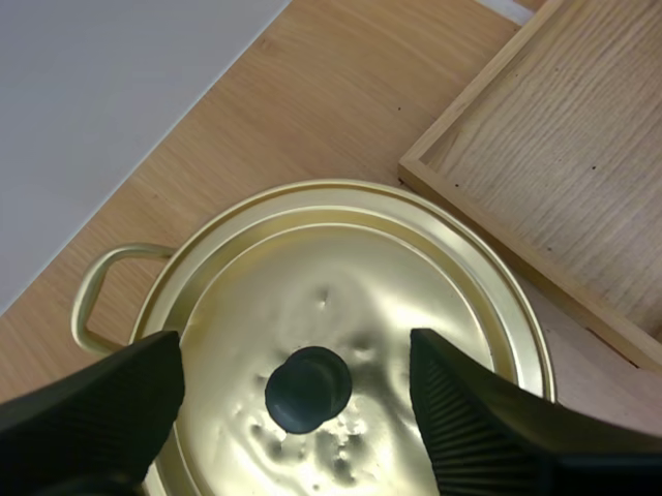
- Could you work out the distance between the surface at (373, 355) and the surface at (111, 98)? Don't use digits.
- Twenty-eight centimetres.
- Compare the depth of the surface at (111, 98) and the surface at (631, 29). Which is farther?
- The surface at (111, 98).
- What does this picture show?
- A gold-coloured metal pot with a dark-knobbed lid sits on a wooden surface beside a shallow wooden tray, with two black gripper fingers reaching in from the bottom.
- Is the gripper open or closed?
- The gripper is open.
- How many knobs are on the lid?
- Just one.
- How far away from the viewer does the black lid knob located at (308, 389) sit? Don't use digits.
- Thirteen centimetres.
